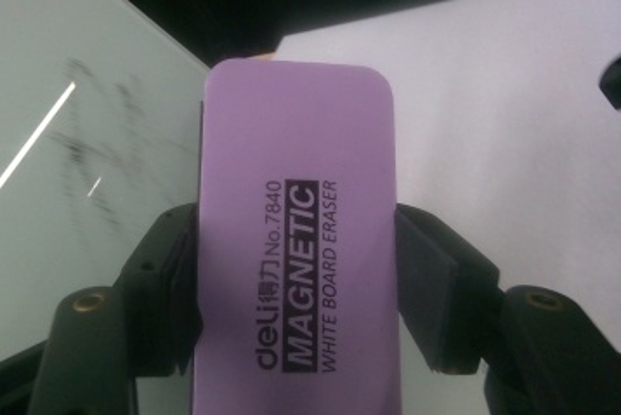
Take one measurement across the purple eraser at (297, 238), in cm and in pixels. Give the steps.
Actual span ≈ 4.3 cm
Endpoints: (200, 238), (392, 238)
Span in pixels = 392 − 200 = 192 px
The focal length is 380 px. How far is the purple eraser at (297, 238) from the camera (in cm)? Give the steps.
Depth = focal length × actual span / span in pixels = 380 × 4.3 / 192 = 8.5 cm
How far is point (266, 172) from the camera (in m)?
0.08
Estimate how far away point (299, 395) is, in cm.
7.8
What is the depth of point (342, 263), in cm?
8.2
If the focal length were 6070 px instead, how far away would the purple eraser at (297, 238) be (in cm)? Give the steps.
Depth = focal length × actual span / span in pixels = 6070 × 4.3 / 192 = 135.9 cm
